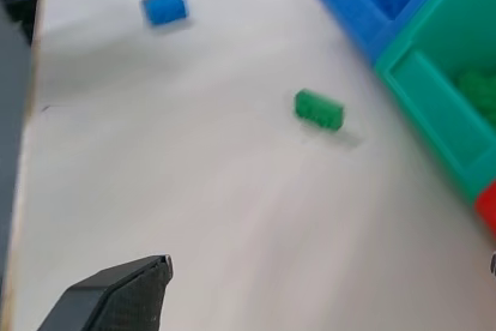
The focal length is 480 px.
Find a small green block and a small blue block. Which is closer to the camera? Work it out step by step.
Small green block: pixel (314, 108), depth ≈ 29.2 cm
Small blue block: pixel (165, 8), depth ≈ 38.4 cm
Depths: 29.2 < 38.4
Answer: small green block
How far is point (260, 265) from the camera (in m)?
0.230
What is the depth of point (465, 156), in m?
0.231
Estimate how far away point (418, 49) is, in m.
0.274
